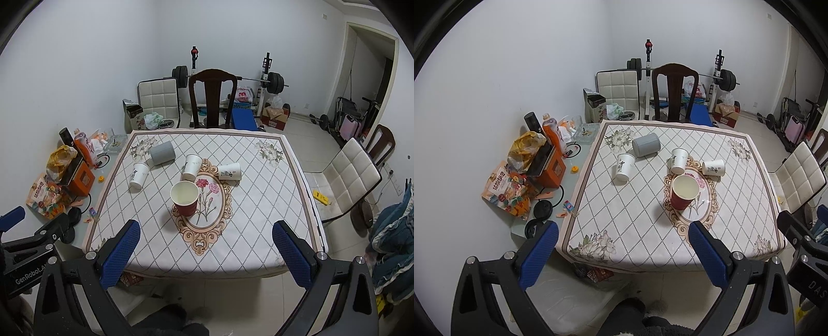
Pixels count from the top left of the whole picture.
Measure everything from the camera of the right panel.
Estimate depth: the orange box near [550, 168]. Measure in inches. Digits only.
23
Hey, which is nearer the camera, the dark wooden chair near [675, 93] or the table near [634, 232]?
table
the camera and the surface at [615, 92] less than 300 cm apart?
yep
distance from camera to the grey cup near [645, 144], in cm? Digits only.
64
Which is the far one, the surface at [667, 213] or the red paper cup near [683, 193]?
surface at [667, 213]
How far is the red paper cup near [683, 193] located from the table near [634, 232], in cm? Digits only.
20
